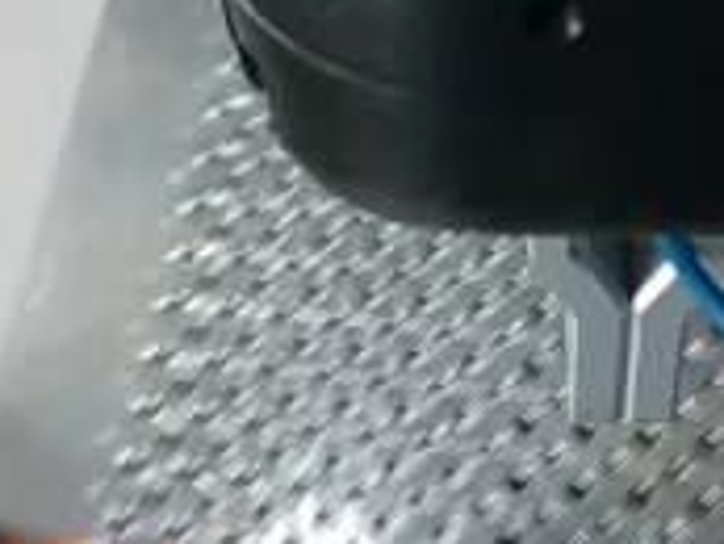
Query: Tell me which of the surface at (638, 508) and the surface at (85, 387) sits nearer to the lens.
Result: surface at (638, 508)
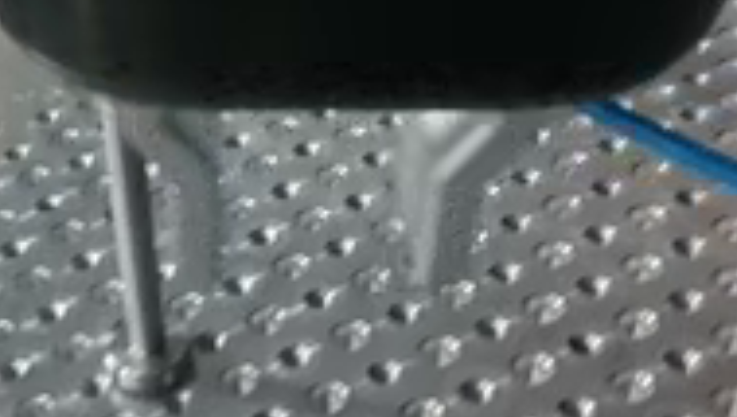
Query: Tell me which of the surface at (5, 83) and the surface at (711, 325) sits nearer to the lens.
Result: surface at (711, 325)
